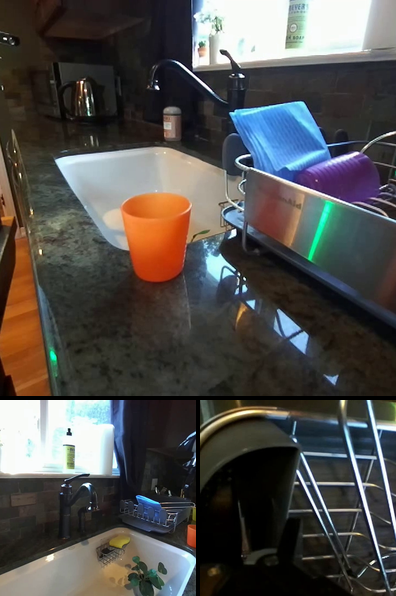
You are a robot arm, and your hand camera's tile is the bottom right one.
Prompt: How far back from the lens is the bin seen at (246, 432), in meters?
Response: 0.174

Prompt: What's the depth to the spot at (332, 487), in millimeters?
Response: 325

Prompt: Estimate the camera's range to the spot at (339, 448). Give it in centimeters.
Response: 30.2

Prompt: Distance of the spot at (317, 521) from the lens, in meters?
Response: 0.329

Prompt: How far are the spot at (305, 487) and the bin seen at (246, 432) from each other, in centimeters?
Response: 13.8

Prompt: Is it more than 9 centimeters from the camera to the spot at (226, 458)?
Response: Yep

